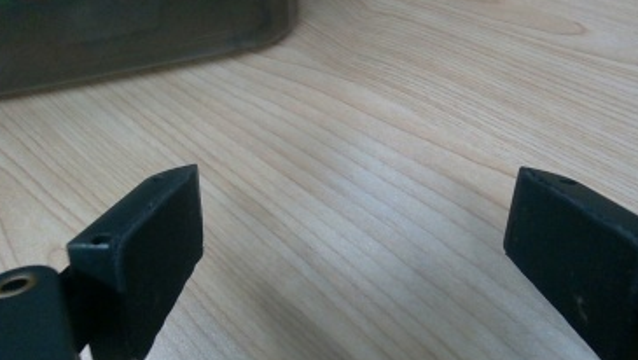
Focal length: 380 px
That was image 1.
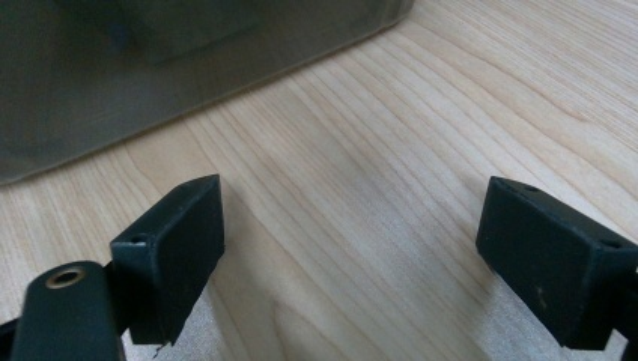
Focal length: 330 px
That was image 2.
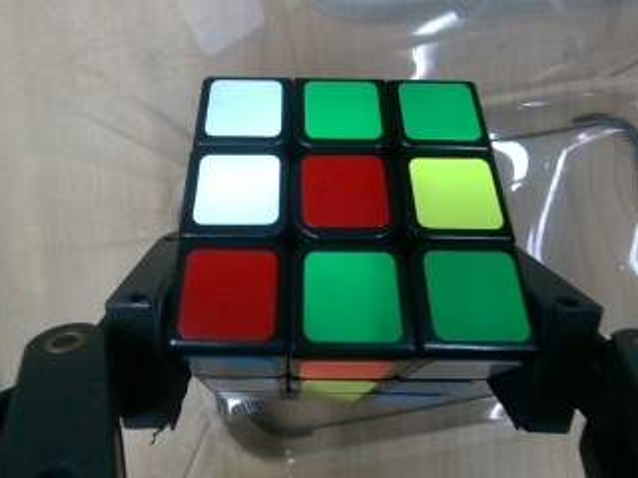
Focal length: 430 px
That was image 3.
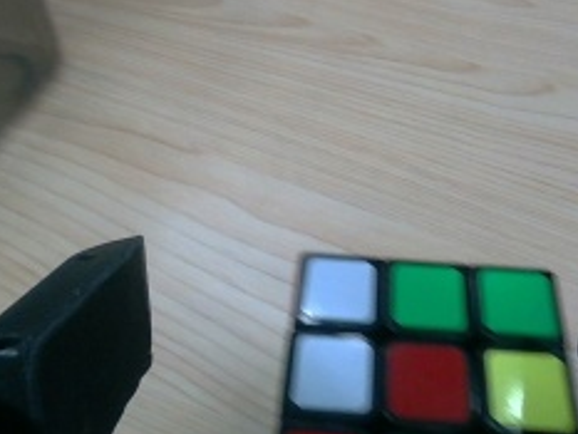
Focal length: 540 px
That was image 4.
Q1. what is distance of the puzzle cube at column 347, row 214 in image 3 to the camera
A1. 8.0 cm

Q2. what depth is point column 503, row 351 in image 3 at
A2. 7.1 cm

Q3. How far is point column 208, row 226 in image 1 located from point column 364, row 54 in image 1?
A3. 10.6 cm

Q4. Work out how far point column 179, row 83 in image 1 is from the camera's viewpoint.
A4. 17.6 cm

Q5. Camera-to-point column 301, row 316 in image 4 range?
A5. 10.9 cm

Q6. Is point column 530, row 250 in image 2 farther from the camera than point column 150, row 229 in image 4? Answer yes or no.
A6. no

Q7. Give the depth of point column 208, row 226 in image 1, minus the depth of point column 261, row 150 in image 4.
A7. -8.2 cm

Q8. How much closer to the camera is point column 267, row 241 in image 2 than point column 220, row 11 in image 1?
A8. 5.8 cm

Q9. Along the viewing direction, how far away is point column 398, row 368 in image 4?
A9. 10.1 cm

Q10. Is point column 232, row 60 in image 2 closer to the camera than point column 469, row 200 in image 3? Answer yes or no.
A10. no

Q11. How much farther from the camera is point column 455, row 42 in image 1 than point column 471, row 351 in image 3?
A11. 10.8 cm

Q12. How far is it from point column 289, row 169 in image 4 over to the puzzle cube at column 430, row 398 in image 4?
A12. 12.6 cm

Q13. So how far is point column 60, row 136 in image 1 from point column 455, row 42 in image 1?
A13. 18.4 cm

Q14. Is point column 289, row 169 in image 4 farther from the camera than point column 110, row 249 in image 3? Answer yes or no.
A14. yes

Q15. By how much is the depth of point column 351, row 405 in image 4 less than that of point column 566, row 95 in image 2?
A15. 3.1 cm

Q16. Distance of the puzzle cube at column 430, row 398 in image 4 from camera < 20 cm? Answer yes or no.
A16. yes

